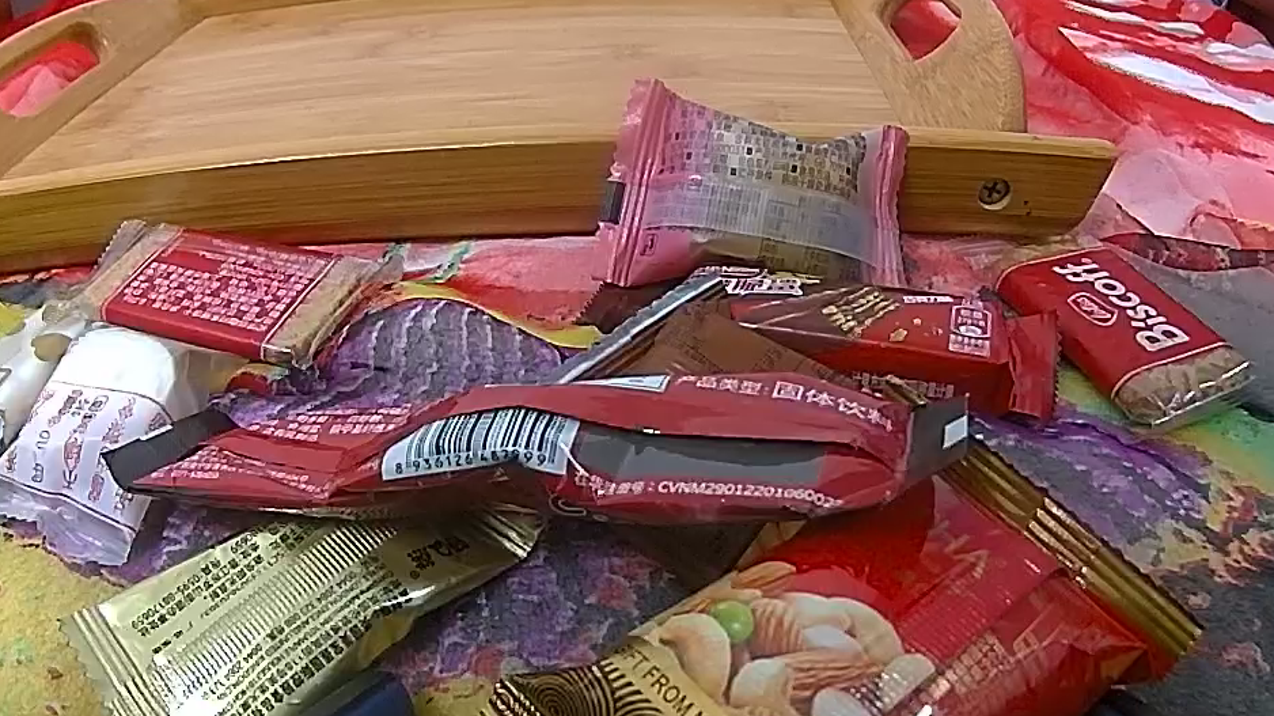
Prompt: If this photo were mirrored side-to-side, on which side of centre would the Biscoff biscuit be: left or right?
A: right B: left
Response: B

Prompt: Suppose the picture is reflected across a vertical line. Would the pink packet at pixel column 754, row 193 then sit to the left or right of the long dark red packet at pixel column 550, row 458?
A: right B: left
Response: B

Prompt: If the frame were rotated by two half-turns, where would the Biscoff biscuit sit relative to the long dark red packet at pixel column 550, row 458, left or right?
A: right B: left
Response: A

